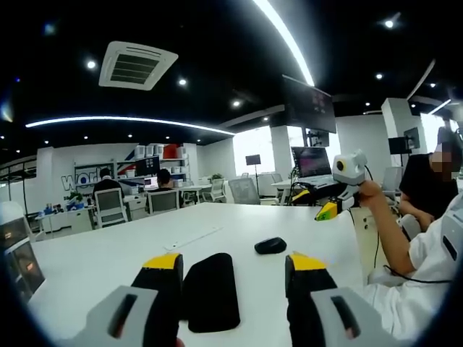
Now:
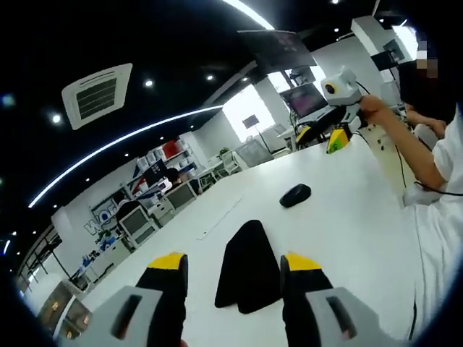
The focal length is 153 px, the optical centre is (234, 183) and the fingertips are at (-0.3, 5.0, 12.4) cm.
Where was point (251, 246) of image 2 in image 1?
[217, 277]
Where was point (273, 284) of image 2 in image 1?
[229, 316]
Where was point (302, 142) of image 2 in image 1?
[296, 202]
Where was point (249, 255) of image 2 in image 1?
[213, 284]
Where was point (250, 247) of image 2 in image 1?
[216, 278]
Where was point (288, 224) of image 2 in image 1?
[256, 269]
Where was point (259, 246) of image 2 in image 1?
[224, 281]
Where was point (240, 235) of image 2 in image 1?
[209, 262]
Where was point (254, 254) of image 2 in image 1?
[217, 284]
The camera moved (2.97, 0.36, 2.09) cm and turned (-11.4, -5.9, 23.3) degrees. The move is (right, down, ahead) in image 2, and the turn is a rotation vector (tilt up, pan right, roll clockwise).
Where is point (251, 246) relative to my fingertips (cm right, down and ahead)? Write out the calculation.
In image 1: (217, 277)
Lens distortion: too large to triangulate
Estimated depth ≈ 31.5 cm
Right of the camera ≈ 3.8 cm
Down from the camera ≈ 13.8 cm
Offset = (right, down, depth) − fingertips = (3.8, 13.8, 31.5) − (-0.3, 5.0, 12.4) = (4.1, 8.8, 19.1) cm
Between the fingers? no
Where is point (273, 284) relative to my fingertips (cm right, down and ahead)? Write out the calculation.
In image 1: (229, 316)
Lens distortion: too large to triangulate
Estimated depth ≈ 20.9 cm
Right of the camera ≈ 6.5 cm
Down from the camera ≈ 16.9 cm
Offset = (right, down, depth) − fingertips = (6.5, 16.9, 20.9) − (-0.3, 5.0, 12.4) = (6.8, 11.9, 8.5) cm
Between the fingers? no
